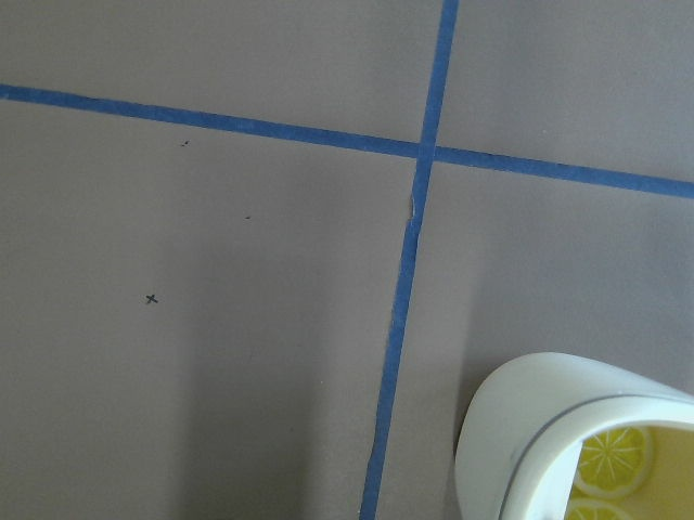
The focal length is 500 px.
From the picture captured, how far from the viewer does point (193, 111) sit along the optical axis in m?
0.334

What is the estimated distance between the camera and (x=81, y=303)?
0.339 metres

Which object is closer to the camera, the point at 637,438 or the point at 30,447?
the point at 637,438

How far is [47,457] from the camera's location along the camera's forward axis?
34.2 centimetres

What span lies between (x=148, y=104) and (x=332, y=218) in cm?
14.6

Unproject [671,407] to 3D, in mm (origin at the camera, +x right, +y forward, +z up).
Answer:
(124, 191, -57)

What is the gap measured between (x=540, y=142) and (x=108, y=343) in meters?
0.316

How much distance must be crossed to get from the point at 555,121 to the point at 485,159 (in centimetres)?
5.1

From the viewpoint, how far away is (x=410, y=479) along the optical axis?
331 mm

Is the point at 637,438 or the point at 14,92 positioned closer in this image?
the point at 637,438

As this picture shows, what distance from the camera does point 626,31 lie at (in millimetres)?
321

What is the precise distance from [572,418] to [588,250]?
160 mm

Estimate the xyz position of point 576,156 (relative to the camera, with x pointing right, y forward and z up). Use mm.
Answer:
(147, 323, 66)

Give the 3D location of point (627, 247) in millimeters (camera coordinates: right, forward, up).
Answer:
(180, 323, 7)

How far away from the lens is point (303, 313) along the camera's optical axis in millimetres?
333

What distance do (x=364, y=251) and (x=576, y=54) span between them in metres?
0.186

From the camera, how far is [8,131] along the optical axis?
341mm

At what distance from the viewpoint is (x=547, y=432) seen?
198mm

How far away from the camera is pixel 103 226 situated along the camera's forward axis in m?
0.338

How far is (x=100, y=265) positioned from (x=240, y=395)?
0.423 ft
